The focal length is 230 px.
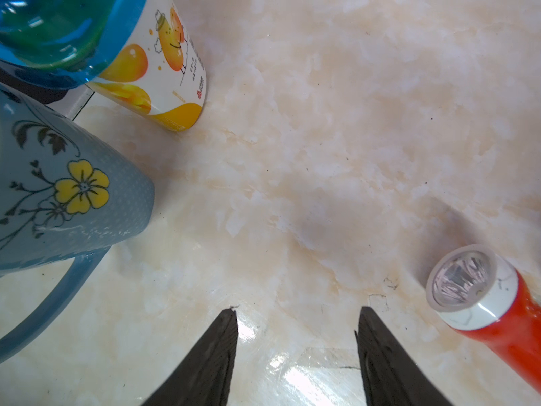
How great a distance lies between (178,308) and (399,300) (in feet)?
0.521

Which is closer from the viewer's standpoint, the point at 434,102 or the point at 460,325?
the point at 460,325

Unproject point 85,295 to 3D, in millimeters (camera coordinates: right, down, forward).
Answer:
(-140, 66, 190)

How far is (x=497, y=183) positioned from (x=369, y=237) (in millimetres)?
100

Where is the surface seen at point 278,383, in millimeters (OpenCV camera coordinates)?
(6, 115, 158)

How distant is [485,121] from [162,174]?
0.841 feet

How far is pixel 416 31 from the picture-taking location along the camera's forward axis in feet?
0.570

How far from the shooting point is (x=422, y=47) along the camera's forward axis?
0.561ft

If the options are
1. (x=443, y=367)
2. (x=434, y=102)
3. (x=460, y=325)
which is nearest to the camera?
(x=460, y=325)

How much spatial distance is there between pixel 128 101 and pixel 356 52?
0.561 feet

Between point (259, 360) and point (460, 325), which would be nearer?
point (460, 325)

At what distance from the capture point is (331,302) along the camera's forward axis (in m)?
0.158

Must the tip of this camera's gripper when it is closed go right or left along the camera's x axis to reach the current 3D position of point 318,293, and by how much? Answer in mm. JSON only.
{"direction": "right", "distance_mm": 25}

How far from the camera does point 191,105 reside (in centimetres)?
17.7

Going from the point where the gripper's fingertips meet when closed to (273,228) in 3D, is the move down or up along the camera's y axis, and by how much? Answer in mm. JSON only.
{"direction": "up", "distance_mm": 30}

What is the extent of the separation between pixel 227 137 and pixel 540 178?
0.236m

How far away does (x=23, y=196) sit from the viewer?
95mm

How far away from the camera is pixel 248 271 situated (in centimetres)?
17.1

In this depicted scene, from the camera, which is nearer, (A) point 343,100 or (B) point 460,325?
(B) point 460,325

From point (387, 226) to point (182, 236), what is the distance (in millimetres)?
155

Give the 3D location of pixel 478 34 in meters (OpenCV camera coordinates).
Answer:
(0.170, -0.128, 0.165)

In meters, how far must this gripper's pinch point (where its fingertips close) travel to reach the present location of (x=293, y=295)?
0.069

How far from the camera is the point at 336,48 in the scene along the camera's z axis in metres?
0.183

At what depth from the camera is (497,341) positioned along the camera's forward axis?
112 mm

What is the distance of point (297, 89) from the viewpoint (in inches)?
7.25

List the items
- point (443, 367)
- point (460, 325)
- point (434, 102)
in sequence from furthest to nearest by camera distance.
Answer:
point (434, 102), point (443, 367), point (460, 325)

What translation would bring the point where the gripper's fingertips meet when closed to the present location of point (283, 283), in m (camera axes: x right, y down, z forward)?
(0.000, 0.006, 0.070)
